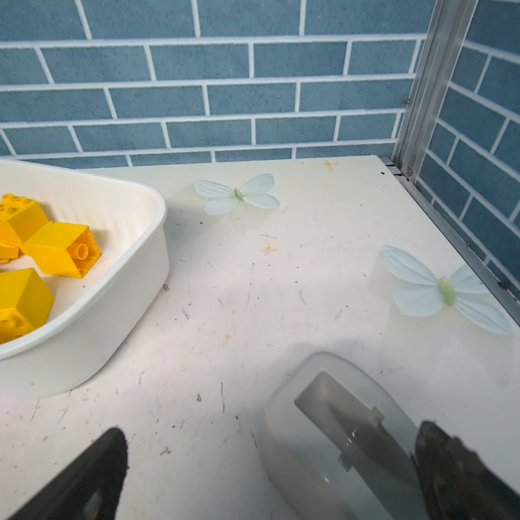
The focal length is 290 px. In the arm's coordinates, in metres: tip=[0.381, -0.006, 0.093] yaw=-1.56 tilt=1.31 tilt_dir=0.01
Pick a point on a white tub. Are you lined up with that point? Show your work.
White tub: pixel (46, 362)
Going straight down, the gripper lands at: (264, 505)
Offset right in the image ≈ -0.115 m
Offset up in the image ≈ 0.051 m
Image right, in the arm's axes = (cos(yaw), sin(yaw)) = (cos(-1.56), sin(-1.56)) = (0.011, -1.000)
Image up, in the arm's axes = (-sin(yaw), cos(yaw)) = (1.000, 0.011)
Move = offset right × image right + offset up × image up = -0.115 × (0.011, -1.000) + 0.051 × (1.000, 0.011) = (0.050, 0.116) m
Target = tip + move = (0.381, -0.006) + (0.050, 0.116) = (0.431, 0.110) m
Length of the move = √(0.050² + 0.116²) = 0.126 m
Lined up (within 0.02 m)? 0.126 ≥ 0.02, so no
